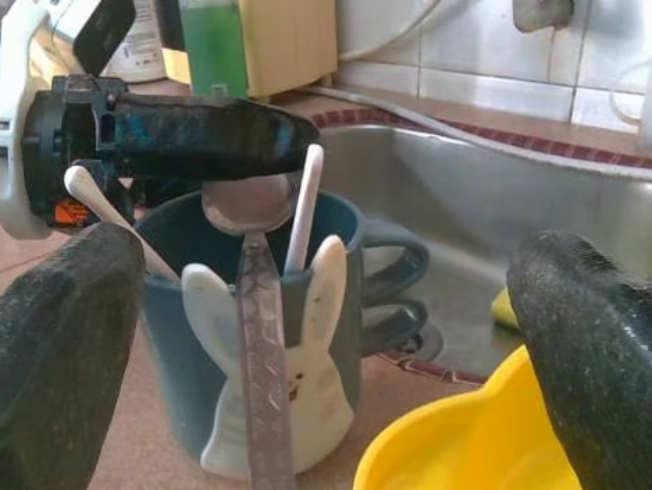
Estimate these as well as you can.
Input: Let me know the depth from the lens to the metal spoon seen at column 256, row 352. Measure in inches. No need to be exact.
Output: Approx. 5 in
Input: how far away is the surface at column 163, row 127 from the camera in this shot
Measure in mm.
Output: Approx. 194 mm
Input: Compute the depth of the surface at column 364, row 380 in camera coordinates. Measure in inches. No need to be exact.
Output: Approx. 10 in
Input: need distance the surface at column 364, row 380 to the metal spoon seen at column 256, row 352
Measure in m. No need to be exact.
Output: Approx. 0.15 m
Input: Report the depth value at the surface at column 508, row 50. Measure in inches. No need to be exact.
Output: Approx. 24 in
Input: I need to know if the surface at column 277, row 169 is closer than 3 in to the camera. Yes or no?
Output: No
